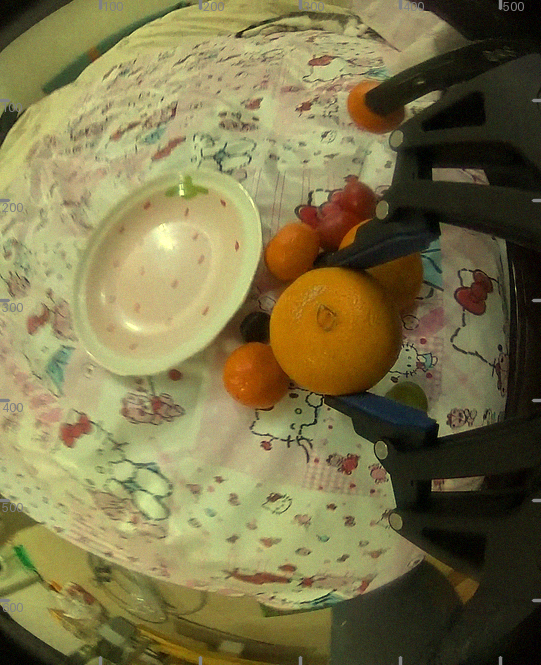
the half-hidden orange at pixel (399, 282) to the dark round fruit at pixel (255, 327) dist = 0.10 m
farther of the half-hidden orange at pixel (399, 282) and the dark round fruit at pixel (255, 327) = the dark round fruit
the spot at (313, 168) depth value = 0.20 m
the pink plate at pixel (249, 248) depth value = 0.18 m
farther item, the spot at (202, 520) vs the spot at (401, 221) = the spot at (202, 520)
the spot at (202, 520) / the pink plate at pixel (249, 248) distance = 0.21 m
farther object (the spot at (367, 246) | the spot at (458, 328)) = the spot at (458, 328)
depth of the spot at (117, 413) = 0.17 m
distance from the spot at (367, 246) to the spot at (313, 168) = 0.17 m
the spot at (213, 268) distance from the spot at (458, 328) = 0.20 m
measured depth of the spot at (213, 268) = 0.21 m
